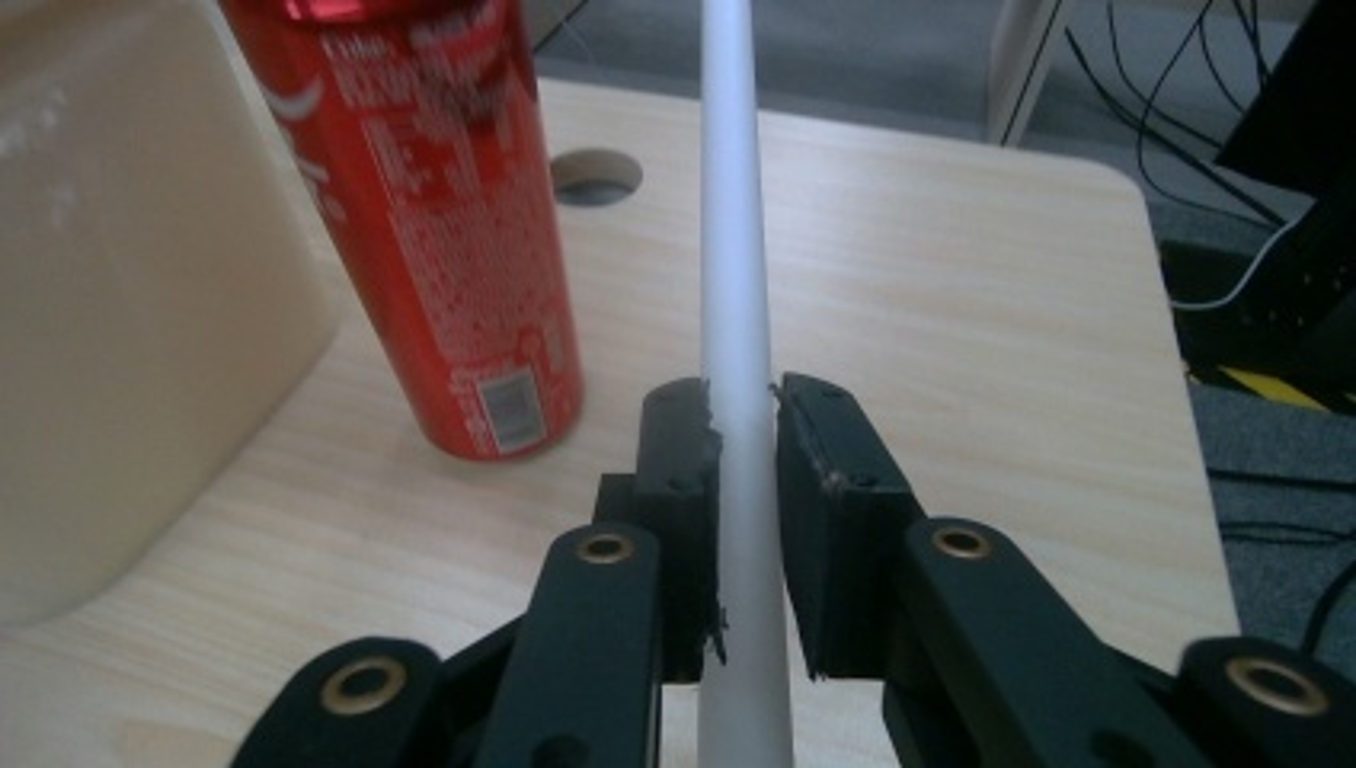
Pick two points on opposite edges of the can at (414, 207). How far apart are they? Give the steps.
Real span ≈ 5.2 cm
Edge pixels: (337, 245), (542, 147)
Apparent span = √((542 − 337)² + (245 − 147)²) = 227 px
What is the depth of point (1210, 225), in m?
1.345
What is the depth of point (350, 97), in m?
0.128
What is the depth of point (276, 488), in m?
0.219
